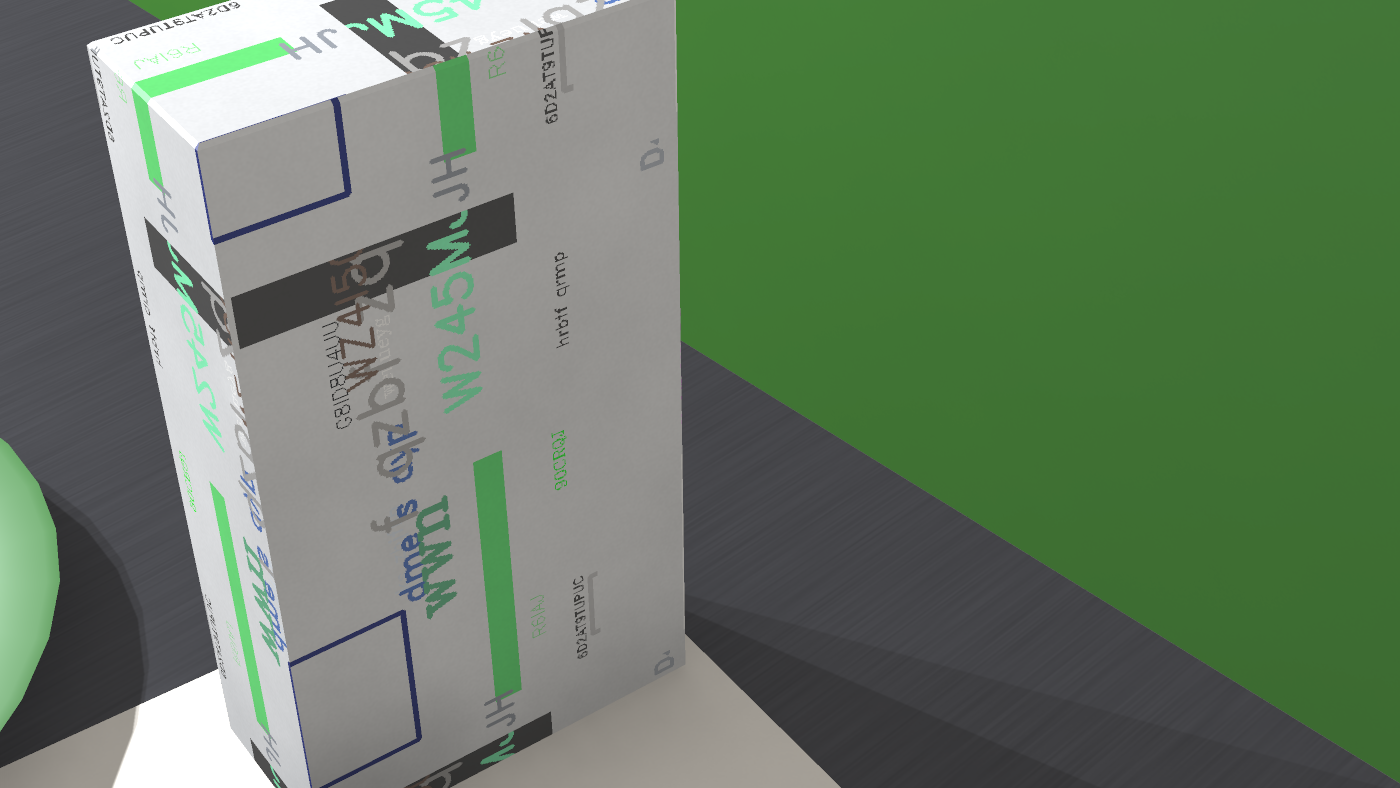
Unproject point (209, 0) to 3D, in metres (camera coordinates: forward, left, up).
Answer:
(0.921, 0.222, 0.178)

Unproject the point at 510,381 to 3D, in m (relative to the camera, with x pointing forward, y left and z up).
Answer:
(0.387, 0.036, 0.002)

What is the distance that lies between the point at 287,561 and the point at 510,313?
61 millimetres

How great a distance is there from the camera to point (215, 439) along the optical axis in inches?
14.70

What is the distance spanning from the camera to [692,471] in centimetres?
52.2

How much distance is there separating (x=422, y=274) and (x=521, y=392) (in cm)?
3.9

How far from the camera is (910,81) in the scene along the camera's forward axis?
0.609 meters

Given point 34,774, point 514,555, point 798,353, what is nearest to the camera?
point 514,555

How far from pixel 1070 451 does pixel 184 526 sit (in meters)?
0.271

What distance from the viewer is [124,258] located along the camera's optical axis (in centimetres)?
60.2

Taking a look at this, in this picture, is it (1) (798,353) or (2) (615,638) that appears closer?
(2) (615,638)

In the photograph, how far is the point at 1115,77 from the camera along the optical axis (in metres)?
0.550

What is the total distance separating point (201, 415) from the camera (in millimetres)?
375

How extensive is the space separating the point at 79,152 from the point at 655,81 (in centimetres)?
33.9

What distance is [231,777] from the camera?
1.444 ft

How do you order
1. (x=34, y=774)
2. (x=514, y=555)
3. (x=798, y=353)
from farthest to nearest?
(x=798, y=353)
(x=34, y=774)
(x=514, y=555)

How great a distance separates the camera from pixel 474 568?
407 mm

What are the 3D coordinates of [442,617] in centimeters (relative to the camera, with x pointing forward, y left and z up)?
(40.8, 5.2, -4.5)

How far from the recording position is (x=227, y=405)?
1.177ft

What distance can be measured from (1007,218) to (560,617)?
0.233 metres

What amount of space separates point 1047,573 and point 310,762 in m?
0.185

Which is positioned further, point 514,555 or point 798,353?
point 798,353

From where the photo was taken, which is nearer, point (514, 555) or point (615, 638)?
point (514, 555)
